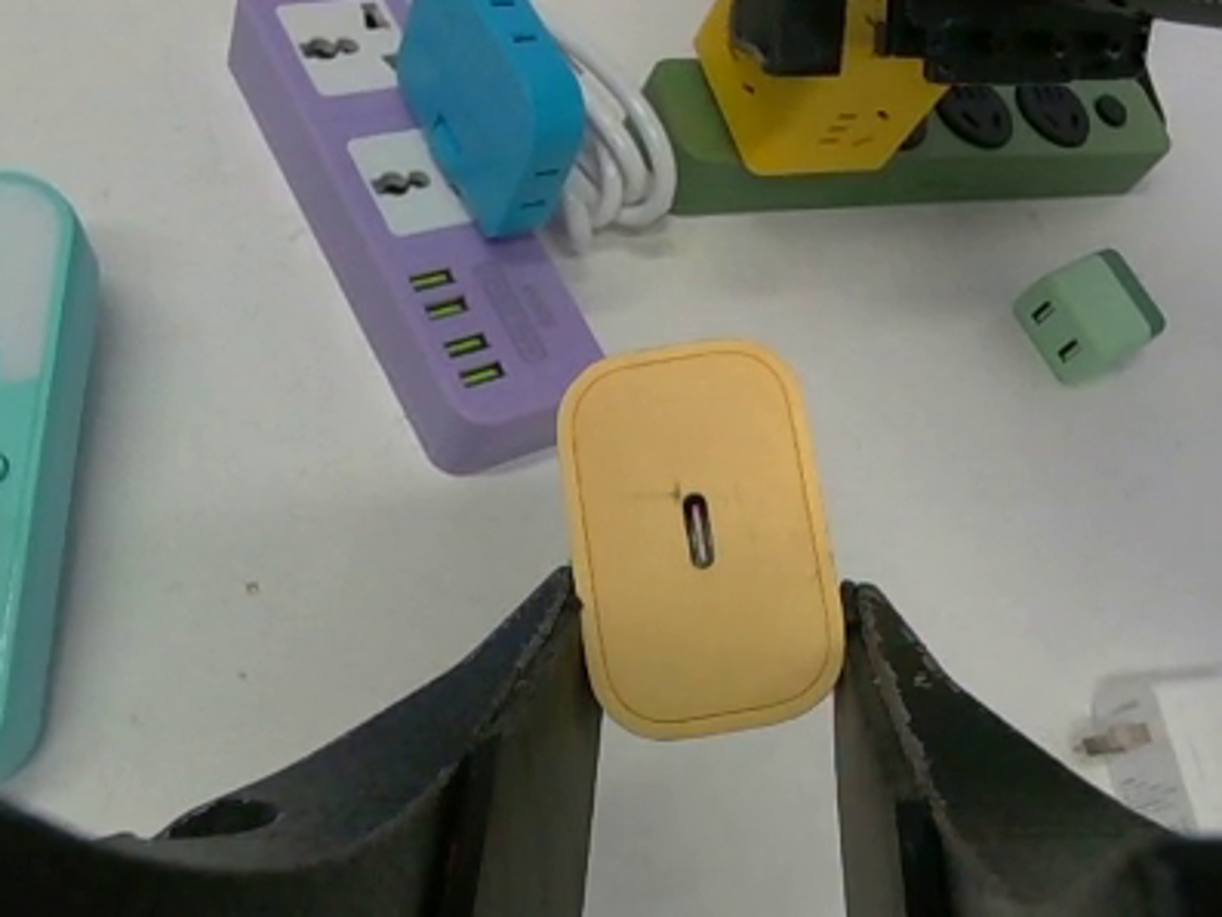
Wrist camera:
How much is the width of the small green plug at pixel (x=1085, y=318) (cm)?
Approx. 4.8 cm

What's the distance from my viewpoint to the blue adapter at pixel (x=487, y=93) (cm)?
Approx. 31.0 cm

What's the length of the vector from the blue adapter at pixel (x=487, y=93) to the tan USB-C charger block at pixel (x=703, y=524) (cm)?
Approx. 21.6 cm

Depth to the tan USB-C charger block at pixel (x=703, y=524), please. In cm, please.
Approx. 13.1 cm

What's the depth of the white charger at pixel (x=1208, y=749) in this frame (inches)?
Approx. 14.8 in

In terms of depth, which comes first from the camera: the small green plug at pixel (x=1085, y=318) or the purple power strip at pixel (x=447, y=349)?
The purple power strip

